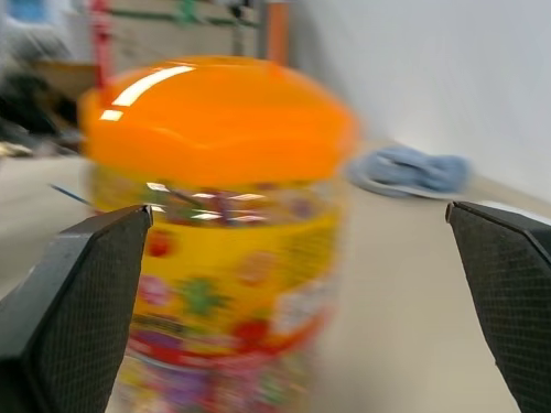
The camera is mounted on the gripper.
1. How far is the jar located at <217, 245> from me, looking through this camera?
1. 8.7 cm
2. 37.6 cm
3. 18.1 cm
3
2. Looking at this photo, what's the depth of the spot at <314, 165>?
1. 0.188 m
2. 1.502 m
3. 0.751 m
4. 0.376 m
1
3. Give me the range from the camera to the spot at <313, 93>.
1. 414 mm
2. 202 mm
2
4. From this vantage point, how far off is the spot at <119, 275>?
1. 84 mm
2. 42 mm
1
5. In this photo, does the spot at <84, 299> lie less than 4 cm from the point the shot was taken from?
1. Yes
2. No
2
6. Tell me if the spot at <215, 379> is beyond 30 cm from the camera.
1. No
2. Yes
1
